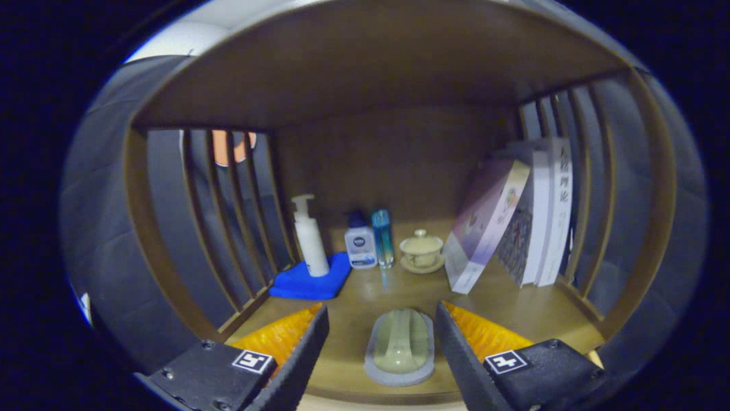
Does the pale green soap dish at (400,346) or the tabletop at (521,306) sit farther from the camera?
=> The tabletop is the more distant one.
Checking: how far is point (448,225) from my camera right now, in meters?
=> The depth is 0.425 meters.
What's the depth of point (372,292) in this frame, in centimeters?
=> Looks like 34.8 centimeters.
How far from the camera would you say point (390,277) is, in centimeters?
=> Looks like 38.9 centimeters.
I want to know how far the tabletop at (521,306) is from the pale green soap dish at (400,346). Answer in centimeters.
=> Best guess: 19.9 centimeters.
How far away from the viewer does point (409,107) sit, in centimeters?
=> Point (409,107) sits about 38.5 centimeters away.
